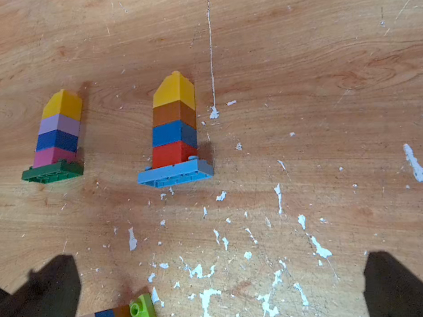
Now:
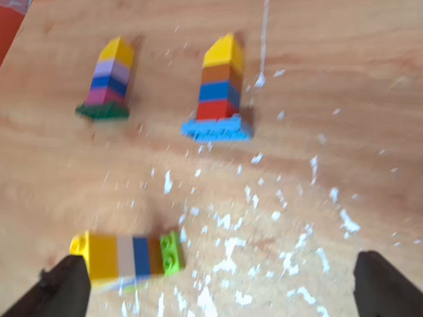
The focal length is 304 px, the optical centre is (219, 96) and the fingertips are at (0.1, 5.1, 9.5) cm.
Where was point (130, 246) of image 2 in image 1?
out of view
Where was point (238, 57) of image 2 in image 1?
[188, 92]
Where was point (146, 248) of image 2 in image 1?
out of view
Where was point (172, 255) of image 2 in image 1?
out of view
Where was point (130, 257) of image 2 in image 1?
out of view
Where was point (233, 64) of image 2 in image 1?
[184, 101]
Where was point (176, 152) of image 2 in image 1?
[137, 204]
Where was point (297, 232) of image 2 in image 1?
[271, 269]
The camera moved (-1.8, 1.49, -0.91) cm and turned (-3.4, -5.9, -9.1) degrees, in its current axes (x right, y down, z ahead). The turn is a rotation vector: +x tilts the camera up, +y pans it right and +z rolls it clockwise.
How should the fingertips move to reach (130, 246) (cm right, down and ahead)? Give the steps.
Same point in image 1: out of view, so can't triangulate
Depth by eye: about 25.3 cm
Right of the camera: about -7.5 cm
Down from the camera: about 11.7 cm
Offset = (right, down, depth) - fingertips = (-7.5, 11.7, 25.3) - (0.1, 5.1, 9.5) = (-7.6, 6.6, 15.8) cm
Would closing now pinch that exact spot? no
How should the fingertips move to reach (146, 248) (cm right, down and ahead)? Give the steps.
Same point in image 1: out of view, so can't triangulate
Depth by eye: about 26.9 cm
Right of the camera: about -6.5 cm
Down from the camera: about 12.6 cm
Offset = (right, down, depth) - fingertips = (-6.5, 12.6, 26.9) - (0.1, 5.1, 9.5) = (-6.6, 7.5, 17.4) cm
Would closing now pinch that exact spot? no
